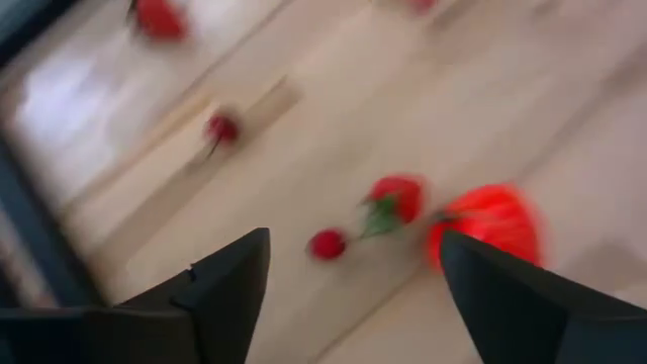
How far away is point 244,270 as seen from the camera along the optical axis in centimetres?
8.1

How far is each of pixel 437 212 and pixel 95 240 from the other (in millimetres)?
251

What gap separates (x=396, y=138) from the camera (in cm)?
22.6

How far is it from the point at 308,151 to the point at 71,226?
195mm

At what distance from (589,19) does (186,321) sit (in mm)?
296

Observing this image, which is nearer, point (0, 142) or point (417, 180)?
point (417, 180)

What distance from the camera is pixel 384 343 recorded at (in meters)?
0.206

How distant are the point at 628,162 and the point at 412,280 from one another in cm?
15.4

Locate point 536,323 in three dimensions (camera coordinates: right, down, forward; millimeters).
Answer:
(42, 27, 64)

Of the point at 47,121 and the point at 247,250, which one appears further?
the point at 47,121

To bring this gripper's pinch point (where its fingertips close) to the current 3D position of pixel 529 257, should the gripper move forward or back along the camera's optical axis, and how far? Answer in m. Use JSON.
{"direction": "forward", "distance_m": 0.056}

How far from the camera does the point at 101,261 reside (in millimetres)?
243

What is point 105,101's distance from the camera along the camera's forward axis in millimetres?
264

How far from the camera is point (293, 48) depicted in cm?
24.8

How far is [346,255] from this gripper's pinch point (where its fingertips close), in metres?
0.112

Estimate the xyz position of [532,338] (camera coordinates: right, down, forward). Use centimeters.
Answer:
(4.2, 3.1, 6.5)

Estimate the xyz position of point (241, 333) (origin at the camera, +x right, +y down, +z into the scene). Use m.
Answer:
(-0.021, 0.037, 0.081)

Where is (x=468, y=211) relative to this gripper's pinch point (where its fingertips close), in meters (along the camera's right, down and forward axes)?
(0.064, -0.005, 0.060)

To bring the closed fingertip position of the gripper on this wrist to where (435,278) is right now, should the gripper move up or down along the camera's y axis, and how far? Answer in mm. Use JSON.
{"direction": "down", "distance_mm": 40}

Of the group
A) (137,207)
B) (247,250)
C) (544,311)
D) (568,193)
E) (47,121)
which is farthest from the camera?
(47,121)

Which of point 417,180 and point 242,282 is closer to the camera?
point 242,282

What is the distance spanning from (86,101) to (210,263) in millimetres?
269

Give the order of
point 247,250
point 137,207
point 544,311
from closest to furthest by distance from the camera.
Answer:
point 544,311 → point 247,250 → point 137,207

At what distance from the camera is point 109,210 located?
248 mm

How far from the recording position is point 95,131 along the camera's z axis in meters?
0.261

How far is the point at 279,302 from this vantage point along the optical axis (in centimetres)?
22.0

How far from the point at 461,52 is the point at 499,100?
0.044 m
